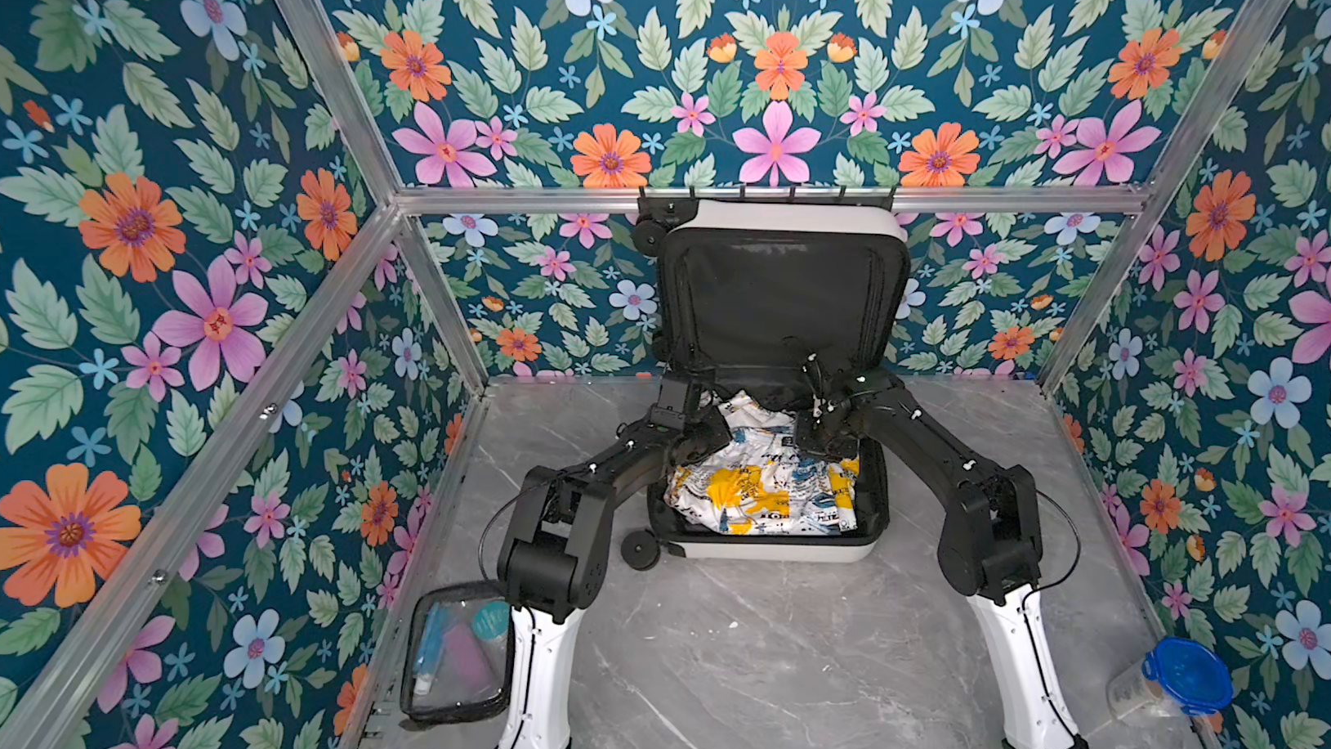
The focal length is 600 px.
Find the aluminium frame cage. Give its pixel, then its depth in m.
(174, 521), 0.568 m
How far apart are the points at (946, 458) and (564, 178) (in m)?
0.711
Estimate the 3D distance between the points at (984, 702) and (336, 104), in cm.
121.9
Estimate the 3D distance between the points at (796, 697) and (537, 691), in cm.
37.8
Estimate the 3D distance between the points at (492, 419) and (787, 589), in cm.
66.4
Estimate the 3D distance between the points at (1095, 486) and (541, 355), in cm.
110.2
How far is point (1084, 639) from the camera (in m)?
0.892
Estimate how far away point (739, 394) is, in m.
1.018
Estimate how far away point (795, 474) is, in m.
0.982
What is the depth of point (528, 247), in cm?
102.0
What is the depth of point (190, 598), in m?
0.628
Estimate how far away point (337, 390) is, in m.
0.853
